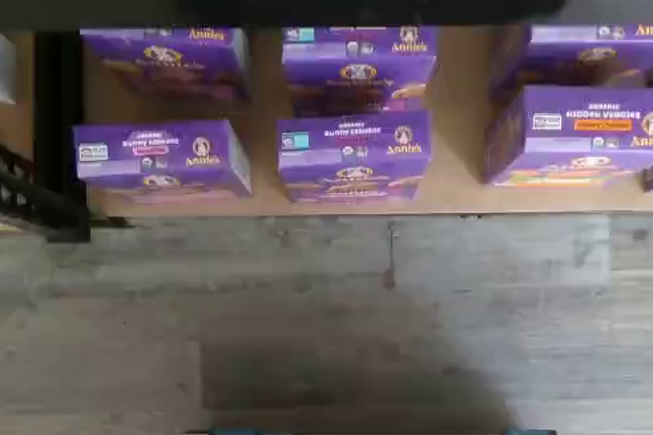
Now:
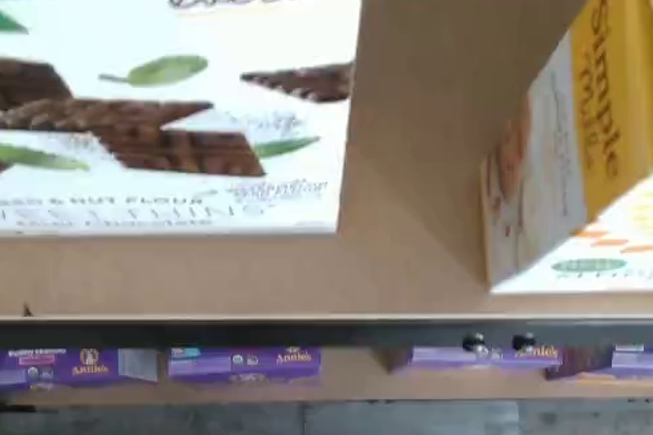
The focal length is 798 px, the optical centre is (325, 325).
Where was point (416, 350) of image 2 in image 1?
[529, 137]
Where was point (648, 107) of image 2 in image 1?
out of view
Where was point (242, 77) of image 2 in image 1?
out of view
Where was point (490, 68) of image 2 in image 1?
out of view
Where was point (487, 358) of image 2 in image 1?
[602, 147]
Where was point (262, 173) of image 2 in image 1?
out of view
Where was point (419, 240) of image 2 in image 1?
out of view
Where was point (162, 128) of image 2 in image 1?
out of view
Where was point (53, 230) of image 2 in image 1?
out of view
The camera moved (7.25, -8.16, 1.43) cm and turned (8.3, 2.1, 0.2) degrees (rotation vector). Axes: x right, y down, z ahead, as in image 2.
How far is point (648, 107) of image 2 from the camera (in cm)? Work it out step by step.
Match in image 1: out of view, so can't triangulate
Depth by eye ≈ 14.6 cm
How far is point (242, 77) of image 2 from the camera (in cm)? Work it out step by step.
Match in image 1: out of view, so can't triangulate
Depth by eye ≈ 15.2 cm
